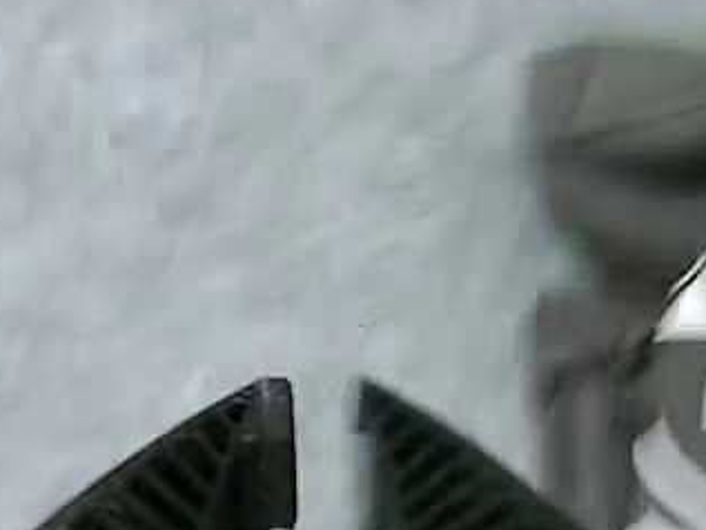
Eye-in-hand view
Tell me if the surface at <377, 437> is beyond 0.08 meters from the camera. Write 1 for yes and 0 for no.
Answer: 1
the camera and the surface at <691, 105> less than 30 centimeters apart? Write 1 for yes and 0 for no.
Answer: 1
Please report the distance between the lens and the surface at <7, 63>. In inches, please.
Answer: Roughly 8.9 inches
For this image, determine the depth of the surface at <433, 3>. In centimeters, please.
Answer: Roughly 23.0 centimeters
